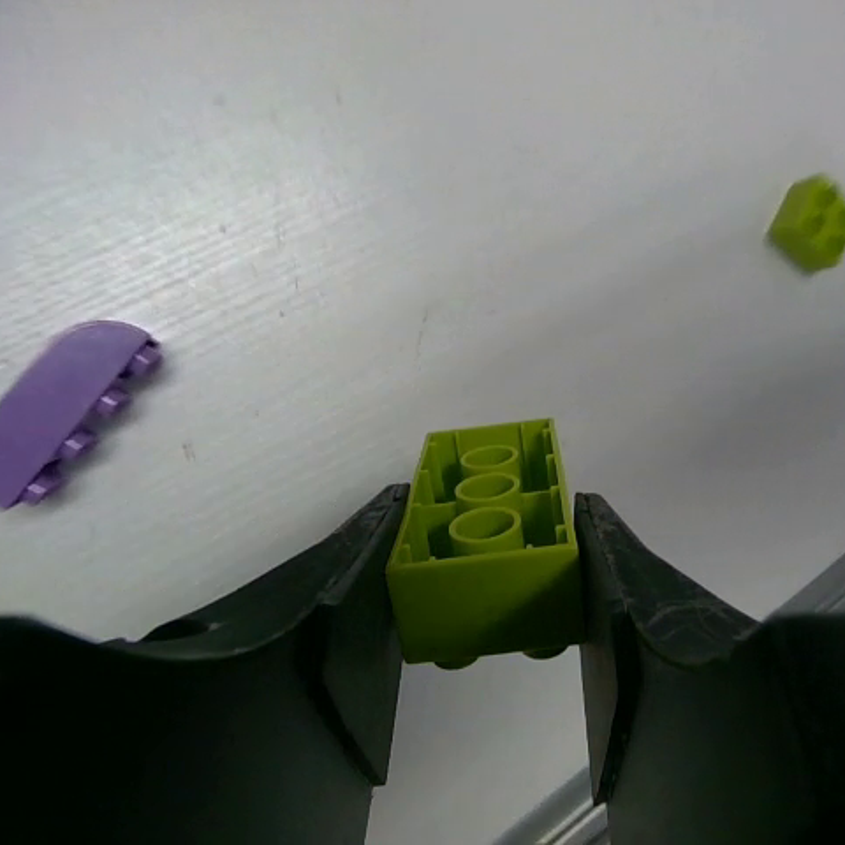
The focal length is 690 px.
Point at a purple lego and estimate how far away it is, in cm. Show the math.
Position in the image: (73, 386)
Opposite edges: (22, 377), (96, 439)
Size in the image = √((96 - 22)² + (439 - 377)²) = 97 px
True size ≈ 2.7 cm
Distance from the camera = focal length · true size / size in the image = 690 · 2.7 / 97 = 19.2 cm
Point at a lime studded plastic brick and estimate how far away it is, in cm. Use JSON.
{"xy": [484, 564], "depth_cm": 10.7}
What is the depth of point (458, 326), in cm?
27.5
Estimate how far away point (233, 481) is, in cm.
24.4
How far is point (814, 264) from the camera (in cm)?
33.5
